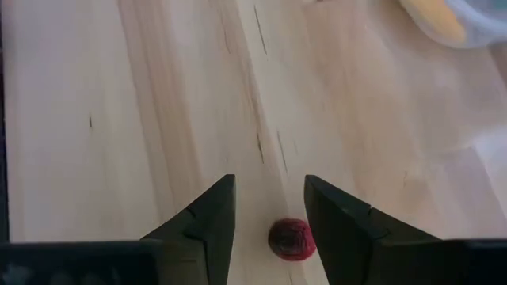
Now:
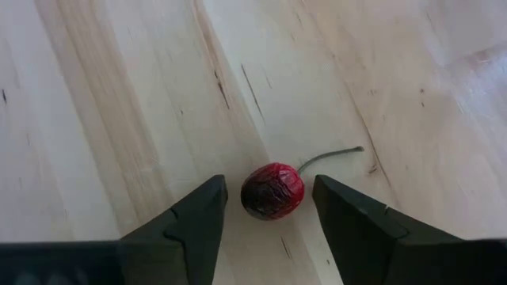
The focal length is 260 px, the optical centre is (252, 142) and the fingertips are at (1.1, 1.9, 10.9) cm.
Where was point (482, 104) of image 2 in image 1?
[446, 192]
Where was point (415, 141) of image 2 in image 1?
[396, 211]
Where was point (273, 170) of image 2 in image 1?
[293, 226]
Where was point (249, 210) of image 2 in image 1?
[273, 246]
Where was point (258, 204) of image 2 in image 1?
[281, 243]
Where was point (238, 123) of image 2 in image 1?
[268, 175]
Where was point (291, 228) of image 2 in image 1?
[299, 270]
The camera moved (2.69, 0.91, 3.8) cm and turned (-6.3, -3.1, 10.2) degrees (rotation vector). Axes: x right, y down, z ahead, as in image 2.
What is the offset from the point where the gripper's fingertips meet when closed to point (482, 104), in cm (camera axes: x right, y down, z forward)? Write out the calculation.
Match in image 1: (446, 192)
Lens distortion: small
With the camera's turn undone = (446, 192) rotated by (6.3, 3.1, -10.2) degrees = (471, 127)
Parallax in y = 127 - 104 = 23 px
Pixels from centre = 127 - 142 = -15 px
Depth = (focal length · move down - pixels from centre · move ahead) / parallax = (260 · 0.91 - (-15) · 3.8) / 23 = (236.6 - (-57)) / 23 = 293.6 / 23 = 12.8 cm
Right of the camera ≈ 11.5 cm
Down from the camera ≈ -1.9 cm
From the fingertips = (right, down, depth) - fingertips = (11.5, -1.9, 12.8) - (1.1, 1.9, 10.9) = (10.4, -3.8, 1.9) cm
Between the fingers? no
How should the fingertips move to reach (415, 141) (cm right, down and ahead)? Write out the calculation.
Match in image 1: (396, 211)
Lens distortion: small, but the point shifts too little to triangulate reliably
Depth ≈ 12.1 cm
Right of the camera = (x - centre x) · depth / focal length = (415 - 252) · 12.1 / 260 = 7.6 cm
Down from the camera = (y - centre y) · depth / focal length = (141 - 142) · 12.1 / 260 = 0.0 cm
From the fingertips = (right, down, depth) - fingertips = (7.6, 0.0, 12.1) - (1.1, 1.9, 10.9) = (6.5, -1.9, 1.2) cm
Between the fingers? no
